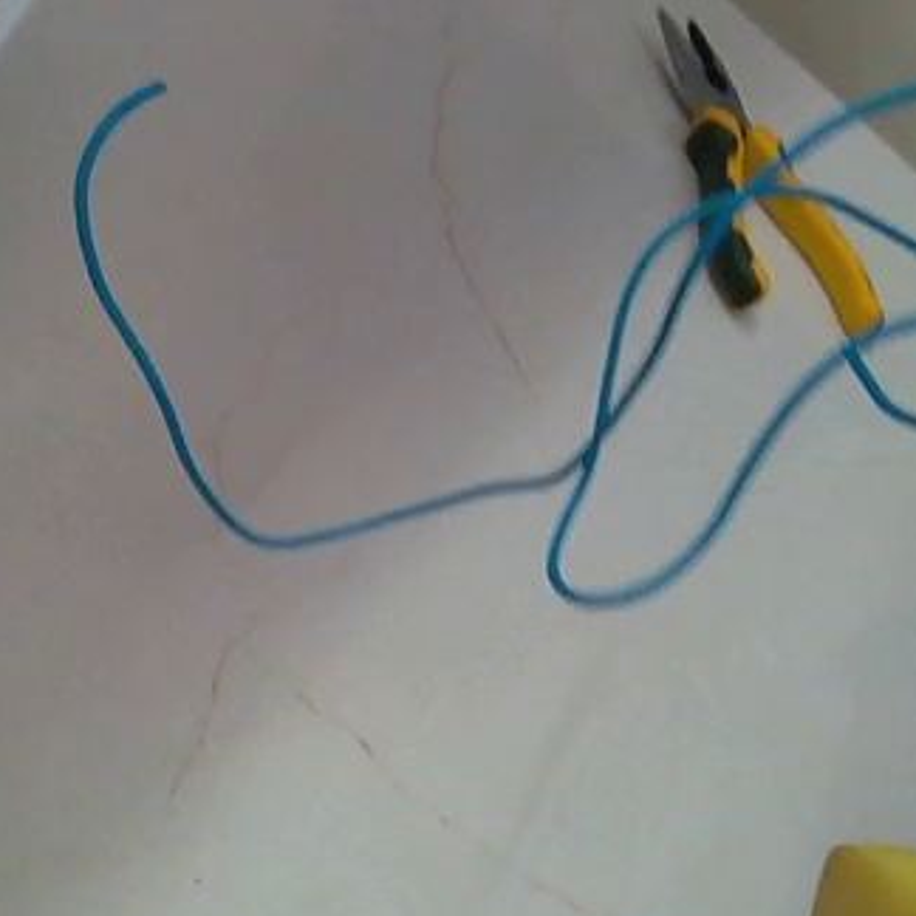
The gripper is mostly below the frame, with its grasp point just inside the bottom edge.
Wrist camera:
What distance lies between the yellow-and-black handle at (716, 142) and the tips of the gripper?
39 centimetres
